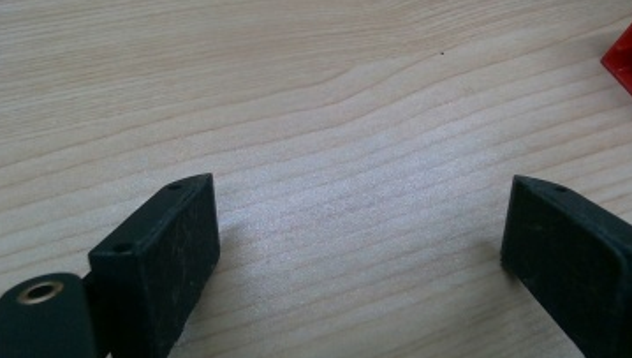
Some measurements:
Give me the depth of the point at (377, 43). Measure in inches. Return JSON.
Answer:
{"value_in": 5.5}
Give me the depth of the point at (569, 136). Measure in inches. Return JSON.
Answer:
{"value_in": 4.7}
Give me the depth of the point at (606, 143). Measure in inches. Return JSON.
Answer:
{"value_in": 4.7}
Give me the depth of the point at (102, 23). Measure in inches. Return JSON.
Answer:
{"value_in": 5.8}
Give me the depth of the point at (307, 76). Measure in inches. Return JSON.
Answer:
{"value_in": 5.2}
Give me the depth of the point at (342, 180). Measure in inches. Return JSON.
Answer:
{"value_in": 4.5}
